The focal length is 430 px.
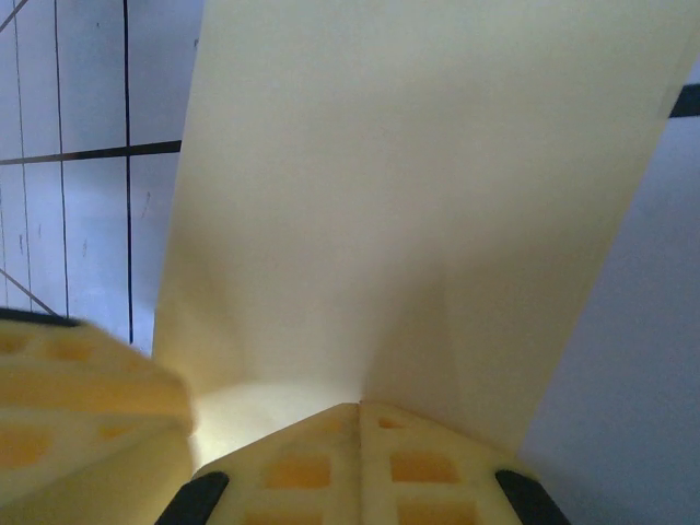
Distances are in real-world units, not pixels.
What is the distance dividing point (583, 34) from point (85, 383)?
110 mm

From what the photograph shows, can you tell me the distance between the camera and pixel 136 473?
76 mm

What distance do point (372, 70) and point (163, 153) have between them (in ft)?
0.327

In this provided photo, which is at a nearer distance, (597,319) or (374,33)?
(597,319)

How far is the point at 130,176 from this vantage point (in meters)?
0.178

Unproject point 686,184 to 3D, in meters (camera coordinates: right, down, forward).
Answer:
(0.043, -0.011, 0.055)

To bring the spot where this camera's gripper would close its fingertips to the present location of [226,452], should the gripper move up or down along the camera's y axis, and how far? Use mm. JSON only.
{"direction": "down", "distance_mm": 25}

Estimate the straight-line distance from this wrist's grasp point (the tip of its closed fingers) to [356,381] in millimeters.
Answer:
10

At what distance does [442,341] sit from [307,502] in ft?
0.122

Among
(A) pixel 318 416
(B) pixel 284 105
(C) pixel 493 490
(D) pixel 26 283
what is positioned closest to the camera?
(C) pixel 493 490

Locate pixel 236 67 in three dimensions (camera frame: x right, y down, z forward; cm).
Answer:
(-3.2, -5.6, 12.0)

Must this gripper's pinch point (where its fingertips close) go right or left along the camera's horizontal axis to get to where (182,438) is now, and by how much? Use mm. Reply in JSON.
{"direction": "left", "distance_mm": 36}

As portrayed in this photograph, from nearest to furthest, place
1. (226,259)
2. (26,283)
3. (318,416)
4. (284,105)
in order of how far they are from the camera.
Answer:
1. (318,416)
2. (284,105)
3. (226,259)
4. (26,283)

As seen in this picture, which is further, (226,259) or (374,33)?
(226,259)

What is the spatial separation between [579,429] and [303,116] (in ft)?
0.278

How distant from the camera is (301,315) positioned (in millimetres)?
108

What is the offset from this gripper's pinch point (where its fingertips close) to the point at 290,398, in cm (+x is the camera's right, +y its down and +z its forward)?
(-1.8, 0.0, 2.0)

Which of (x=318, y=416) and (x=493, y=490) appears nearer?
(x=493, y=490)

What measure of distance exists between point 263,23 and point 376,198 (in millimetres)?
61

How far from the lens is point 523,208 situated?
2.73 inches

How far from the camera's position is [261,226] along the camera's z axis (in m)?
0.116

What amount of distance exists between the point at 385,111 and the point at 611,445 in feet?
0.228

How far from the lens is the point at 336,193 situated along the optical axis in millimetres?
97

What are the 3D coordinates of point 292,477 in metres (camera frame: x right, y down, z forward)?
(-0.010, 0.035, 0.072)

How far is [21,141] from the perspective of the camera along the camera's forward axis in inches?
12.29

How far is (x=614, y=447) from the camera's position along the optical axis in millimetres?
63

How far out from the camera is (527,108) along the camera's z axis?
68 mm
